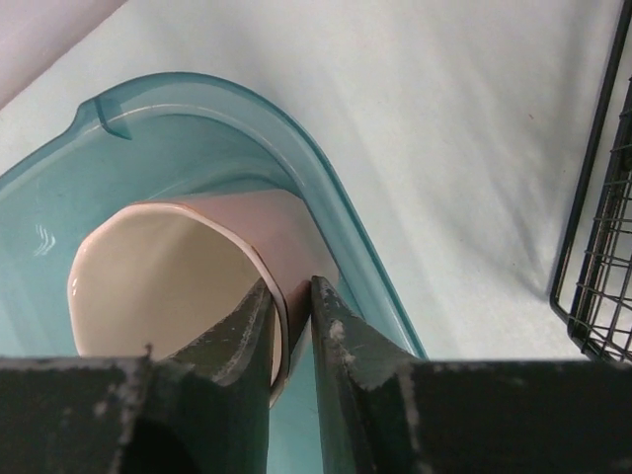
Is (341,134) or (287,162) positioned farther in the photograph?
(341,134)

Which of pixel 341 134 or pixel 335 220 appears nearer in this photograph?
pixel 335 220

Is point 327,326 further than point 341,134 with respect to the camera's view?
No

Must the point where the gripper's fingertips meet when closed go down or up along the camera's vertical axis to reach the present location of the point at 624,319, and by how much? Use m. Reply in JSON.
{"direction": "down", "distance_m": 0.022}

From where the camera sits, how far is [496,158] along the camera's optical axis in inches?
8.42

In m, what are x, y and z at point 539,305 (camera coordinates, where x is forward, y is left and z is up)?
(0.217, -0.111, -0.034)

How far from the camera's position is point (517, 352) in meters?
0.222

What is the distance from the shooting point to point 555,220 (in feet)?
0.690

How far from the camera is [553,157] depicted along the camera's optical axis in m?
0.208

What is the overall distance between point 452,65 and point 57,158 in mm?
193

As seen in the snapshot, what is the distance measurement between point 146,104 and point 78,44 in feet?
0.507

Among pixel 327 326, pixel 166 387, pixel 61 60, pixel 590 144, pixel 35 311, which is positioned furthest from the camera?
pixel 35 311

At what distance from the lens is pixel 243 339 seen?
90 millimetres

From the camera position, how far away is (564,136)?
0.205m

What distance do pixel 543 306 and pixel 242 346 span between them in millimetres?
183

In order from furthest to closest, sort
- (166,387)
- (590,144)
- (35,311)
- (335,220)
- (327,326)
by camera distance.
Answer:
(35,311), (590,144), (335,220), (327,326), (166,387)

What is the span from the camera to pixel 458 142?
217 millimetres

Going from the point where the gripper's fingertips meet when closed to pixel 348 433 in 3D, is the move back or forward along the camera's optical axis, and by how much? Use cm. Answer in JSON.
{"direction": "back", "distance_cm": 8.9}

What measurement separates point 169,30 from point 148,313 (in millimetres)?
179

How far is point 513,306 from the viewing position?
8.65 inches

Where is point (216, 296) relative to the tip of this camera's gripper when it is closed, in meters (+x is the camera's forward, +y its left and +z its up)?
(0.041, 0.037, -0.009)

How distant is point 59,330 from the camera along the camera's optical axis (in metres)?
0.294

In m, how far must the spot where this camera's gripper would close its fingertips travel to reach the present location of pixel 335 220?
0.028

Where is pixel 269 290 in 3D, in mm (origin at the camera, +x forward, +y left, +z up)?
(125, 14, -16)

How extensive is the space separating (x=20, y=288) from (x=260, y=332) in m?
0.292

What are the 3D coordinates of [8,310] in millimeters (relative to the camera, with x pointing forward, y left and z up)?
(308, 234, -56)
